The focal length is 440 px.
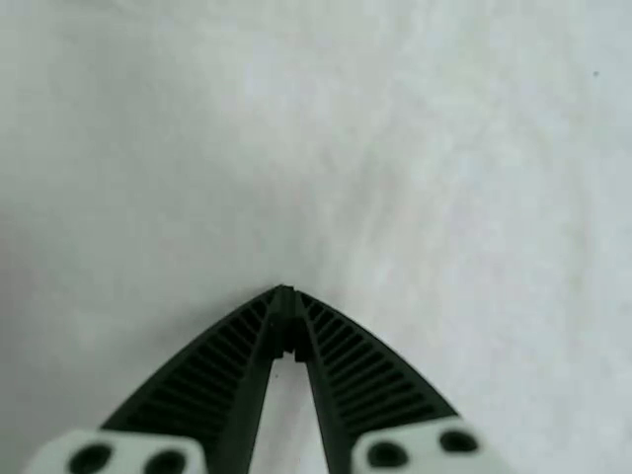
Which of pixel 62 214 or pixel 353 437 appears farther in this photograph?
pixel 62 214

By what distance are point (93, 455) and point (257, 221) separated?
68 mm

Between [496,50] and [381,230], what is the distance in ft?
0.180

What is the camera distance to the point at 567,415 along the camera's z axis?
121mm

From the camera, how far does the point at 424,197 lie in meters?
0.120

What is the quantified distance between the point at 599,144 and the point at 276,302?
93 mm

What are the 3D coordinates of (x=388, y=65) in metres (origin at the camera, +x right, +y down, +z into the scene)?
(0.019, -0.046, 0.119)

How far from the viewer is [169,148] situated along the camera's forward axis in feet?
0.409

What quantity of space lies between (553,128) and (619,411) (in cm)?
7.8

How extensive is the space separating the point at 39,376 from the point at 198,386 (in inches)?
2.92

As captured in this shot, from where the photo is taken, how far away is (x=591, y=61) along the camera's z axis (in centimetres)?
11.4

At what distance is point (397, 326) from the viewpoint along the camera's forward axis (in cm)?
12.3

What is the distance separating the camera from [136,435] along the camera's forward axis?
0.074 m

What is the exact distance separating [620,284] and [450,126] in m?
0.061

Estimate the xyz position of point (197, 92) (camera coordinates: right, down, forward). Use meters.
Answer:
(-0.032, -0.040, 0.123)

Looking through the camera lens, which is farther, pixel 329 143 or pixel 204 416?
pixel 329 143

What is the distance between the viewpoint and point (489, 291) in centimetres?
12.0

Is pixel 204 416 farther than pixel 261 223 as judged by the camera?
No

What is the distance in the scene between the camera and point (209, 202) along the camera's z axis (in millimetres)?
125

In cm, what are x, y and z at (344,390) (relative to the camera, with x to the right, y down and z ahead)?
(0.6, 3.0, 8.8)

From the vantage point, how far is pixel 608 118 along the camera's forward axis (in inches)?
4.53
